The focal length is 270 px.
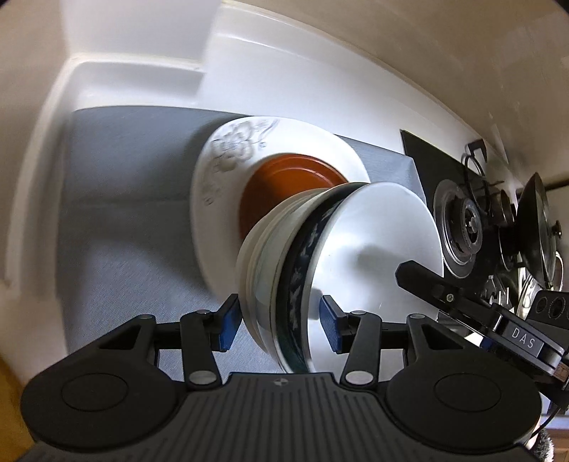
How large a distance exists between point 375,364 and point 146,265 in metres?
0.21

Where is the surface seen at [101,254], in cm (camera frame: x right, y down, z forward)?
(-16.0, 1.4, 19.9)

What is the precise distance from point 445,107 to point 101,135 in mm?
625

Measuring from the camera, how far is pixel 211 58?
11.00 inches

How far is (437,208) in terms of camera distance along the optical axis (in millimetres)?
438

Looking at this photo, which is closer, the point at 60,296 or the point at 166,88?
the point at 60,296

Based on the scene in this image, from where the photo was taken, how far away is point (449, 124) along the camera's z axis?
1.646ft

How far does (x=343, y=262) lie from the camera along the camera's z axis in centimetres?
16.8

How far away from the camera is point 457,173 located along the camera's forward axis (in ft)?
1.70

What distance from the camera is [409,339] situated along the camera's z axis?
79 millimetres

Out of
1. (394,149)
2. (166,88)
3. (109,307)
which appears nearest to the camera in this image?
(109,307)

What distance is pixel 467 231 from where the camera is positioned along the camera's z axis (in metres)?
0.44

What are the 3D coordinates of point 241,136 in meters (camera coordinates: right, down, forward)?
(-0.038, -0.098, 0.242)

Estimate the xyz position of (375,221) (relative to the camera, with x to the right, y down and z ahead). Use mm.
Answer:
(57, -11, 157)

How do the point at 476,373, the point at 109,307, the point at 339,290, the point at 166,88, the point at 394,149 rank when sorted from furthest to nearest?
1. the point at 394,149
2. the point at 166,88
3. the point at 109,307
4. the point at 339,290
5. the point at 476,373

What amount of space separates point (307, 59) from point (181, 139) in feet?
0.85

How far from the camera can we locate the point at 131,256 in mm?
213

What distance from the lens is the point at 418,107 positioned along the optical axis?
457 mm

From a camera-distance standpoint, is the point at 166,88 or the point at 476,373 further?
the point at 166,88

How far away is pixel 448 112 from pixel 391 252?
517 millimetres

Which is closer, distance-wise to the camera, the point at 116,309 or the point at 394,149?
the point at 116,309

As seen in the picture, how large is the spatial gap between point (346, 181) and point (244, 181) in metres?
0.12

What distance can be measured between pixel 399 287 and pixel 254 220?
14.5 cm
